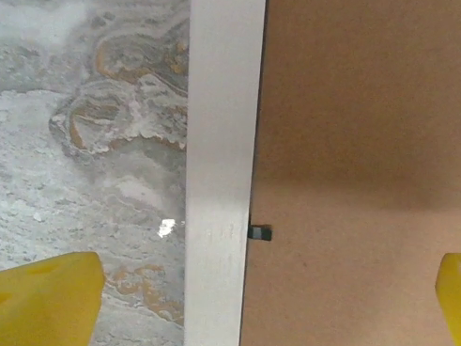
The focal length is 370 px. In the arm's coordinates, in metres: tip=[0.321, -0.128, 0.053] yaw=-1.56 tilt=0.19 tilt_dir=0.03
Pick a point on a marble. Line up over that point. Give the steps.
Marble: at (75, 47)
Where the gripper would land: (270, 213)
Gap right in the image: about -0.060 m
Gap up in the image: about 0.056 m
Image right, in the arm's axes = (cos(yaw), sin(yaw)) = (cos(-1.56), sin(-1.56)) = (0.011, -1.000)
Image up, in the arm's axes = (-sin(yaw), cos(yaw)) = (1.000, 0.011)
Move = gap right * image right + gap up * image up = -0.060 * (0.011, -1.000) + 0.056 * (1.000, 0.011) = (0.055, 0.061) m
Target = tip + move = (0.321, -0.128) + (0.055, 0.061) = (0.376, -0.067) m
Length of the move = sqrt(0.055^2 + 0.061^2) = 0.082 m
Lined up to begin with (within 0.02 m)? 0.082 >= 0.02, so no
